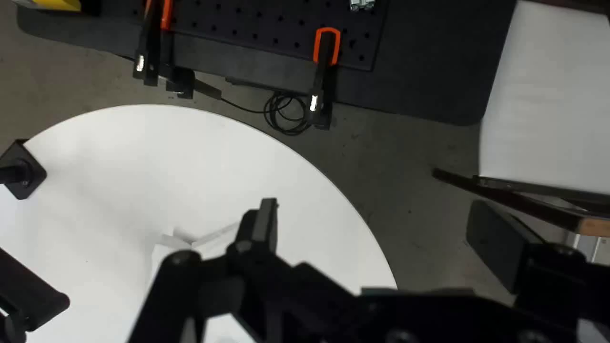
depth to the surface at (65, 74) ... 58 inches
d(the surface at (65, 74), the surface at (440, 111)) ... 64 inches
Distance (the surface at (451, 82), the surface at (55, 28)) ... 20 inches
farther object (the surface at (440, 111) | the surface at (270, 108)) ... the surface at (270, 108)
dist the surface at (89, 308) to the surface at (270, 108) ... 34 inches
